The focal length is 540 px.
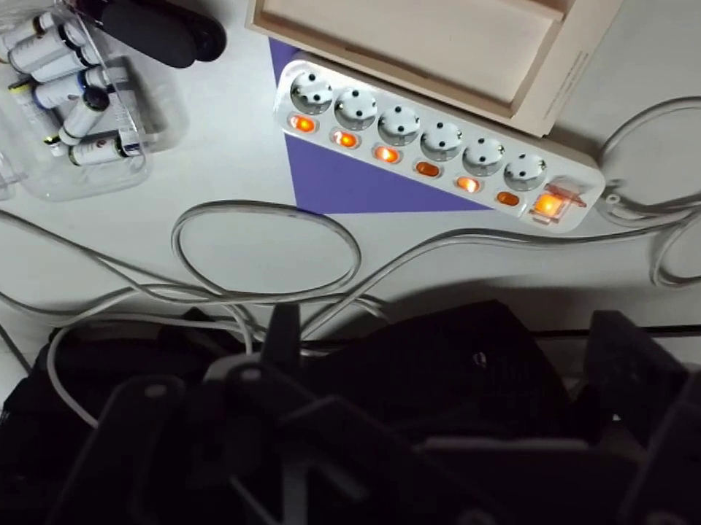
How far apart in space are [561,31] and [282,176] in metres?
0.30

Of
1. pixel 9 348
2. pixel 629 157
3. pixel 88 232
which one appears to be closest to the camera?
pixel 629 157

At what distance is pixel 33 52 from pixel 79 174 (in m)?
0.14

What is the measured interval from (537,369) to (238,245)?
36.8 centimetres

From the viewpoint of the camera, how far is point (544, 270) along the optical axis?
0.61m

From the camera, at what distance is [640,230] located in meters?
0.56

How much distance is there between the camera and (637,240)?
57.3cm

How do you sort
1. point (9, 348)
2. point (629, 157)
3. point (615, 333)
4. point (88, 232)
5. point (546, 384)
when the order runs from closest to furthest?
1. point (615, 333)
2. point (629, 157)
3. point (546, 384)
4. point (88, 232)
5. point (9, 348)

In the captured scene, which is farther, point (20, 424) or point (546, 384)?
point (20, 424)

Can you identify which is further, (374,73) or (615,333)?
(374,73)

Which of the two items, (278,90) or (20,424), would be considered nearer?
(278,90)

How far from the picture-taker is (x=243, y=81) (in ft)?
1.72

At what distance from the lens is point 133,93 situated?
53.1 centimetres

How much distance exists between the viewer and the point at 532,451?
0.10m

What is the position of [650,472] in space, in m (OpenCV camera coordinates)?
(0.044, 0.031, 0.079)

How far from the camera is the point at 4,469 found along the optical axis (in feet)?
2.08

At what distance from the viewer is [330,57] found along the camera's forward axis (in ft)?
1.55

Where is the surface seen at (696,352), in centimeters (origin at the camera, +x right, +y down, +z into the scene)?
(41.6, 10.9, 64.8)

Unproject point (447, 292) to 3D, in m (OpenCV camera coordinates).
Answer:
(0.116, 0.035, 0.642)

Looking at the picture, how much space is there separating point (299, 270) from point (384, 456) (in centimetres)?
57.0

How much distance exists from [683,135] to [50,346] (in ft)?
2.55

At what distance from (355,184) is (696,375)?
470mm

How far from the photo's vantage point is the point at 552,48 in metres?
0.45
